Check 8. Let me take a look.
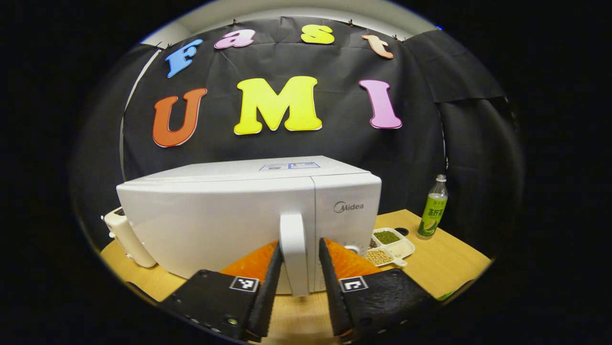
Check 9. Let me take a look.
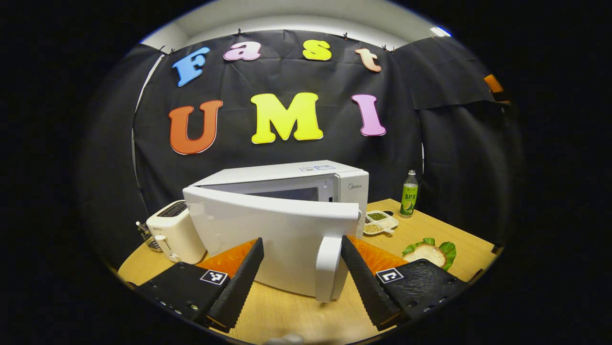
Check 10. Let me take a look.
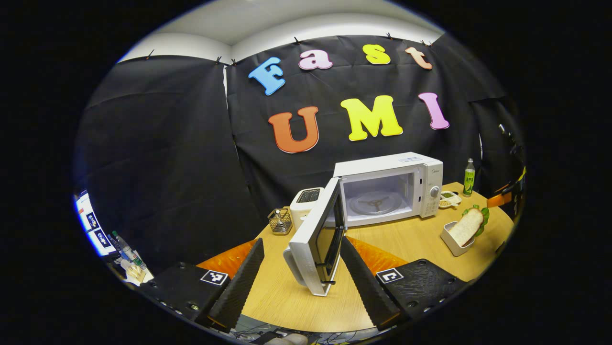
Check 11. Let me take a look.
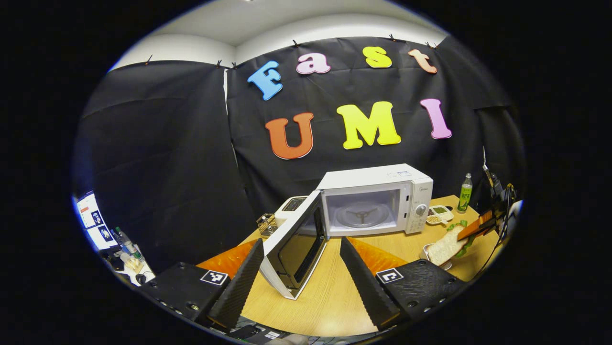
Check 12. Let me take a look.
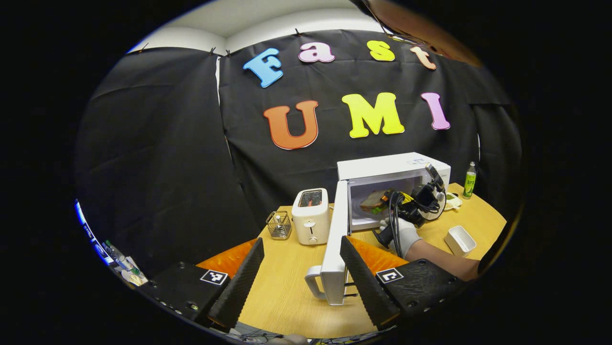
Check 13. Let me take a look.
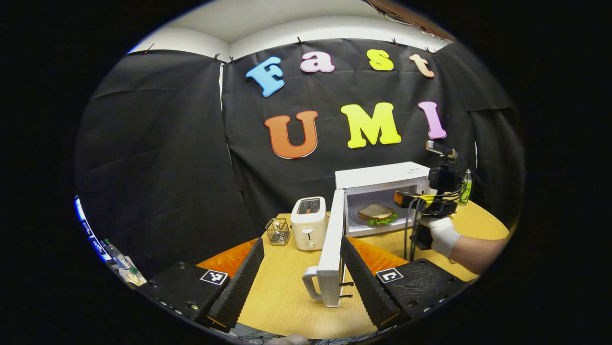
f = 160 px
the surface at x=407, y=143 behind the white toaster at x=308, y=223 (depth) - 0.312 m
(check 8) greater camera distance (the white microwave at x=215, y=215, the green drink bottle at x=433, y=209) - the green drink bottle
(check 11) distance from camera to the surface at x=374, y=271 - 0.074 m
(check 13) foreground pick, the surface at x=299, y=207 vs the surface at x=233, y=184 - the surface at x=299, y=207
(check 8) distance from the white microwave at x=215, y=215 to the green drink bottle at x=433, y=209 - 0.435 m
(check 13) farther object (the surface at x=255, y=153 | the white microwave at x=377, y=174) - the surface at x=255, y=153
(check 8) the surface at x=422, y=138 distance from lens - 0.529 m
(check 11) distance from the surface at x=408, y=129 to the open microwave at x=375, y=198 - 0.517 m
